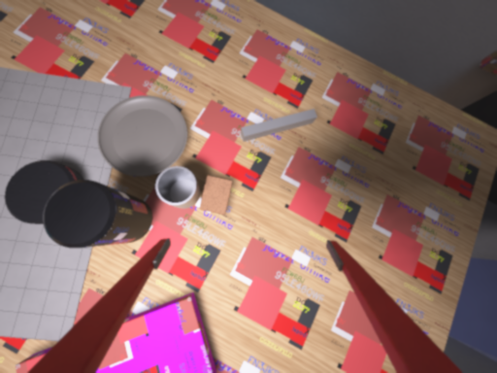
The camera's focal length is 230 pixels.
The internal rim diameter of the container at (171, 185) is 45 mm.
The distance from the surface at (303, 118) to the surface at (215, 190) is 181 mm.
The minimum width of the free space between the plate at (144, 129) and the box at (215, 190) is 51 mm.
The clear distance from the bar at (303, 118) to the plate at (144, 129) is 83 mm.
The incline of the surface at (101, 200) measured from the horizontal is 1 degree.
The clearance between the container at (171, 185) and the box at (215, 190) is 5 mm.
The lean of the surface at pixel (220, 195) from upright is 90 degrees.
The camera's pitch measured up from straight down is 12 degrees.
